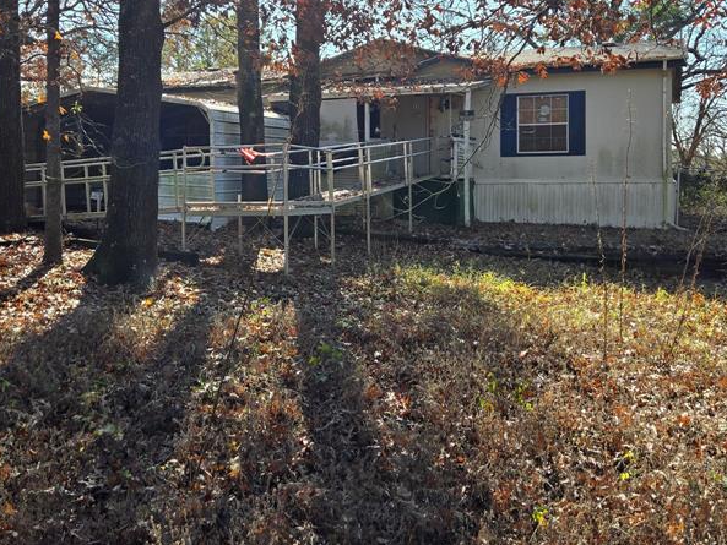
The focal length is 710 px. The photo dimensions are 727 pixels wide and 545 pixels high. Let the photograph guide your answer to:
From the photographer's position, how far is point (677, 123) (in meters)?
28.1

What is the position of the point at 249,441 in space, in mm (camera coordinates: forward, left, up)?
(4361, 683, -997)

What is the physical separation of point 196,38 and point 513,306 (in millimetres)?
7360

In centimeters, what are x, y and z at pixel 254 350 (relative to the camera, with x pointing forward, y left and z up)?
(572, 87, -61)

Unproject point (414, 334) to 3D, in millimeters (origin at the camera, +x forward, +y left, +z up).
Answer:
(6317, -452, -532)

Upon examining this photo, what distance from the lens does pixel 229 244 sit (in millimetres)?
11745

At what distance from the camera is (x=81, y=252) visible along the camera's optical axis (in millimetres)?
9242

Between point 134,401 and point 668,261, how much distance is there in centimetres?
1058

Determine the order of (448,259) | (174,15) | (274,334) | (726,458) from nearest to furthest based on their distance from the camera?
(726,458) < (274,334) < (174,15) < (448,259)

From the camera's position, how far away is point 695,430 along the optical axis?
14.9ft

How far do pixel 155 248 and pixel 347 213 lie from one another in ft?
27.3

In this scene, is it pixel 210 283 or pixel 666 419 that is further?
pixel 210 283

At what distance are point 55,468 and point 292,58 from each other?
26.7 ft

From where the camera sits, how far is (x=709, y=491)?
3743 millimetres

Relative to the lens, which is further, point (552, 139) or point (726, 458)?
point (552, 139)

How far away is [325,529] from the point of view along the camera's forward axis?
373 cm

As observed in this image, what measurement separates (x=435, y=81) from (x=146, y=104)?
31.2 feet

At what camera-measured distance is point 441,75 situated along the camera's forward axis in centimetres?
1626

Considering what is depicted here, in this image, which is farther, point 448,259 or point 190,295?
point 448,259

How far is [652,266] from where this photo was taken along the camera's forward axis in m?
12.8

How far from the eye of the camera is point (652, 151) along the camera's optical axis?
50.4 feet

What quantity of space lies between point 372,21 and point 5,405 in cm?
666

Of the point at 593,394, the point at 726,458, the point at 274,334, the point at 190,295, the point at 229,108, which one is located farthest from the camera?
the point at 229,108
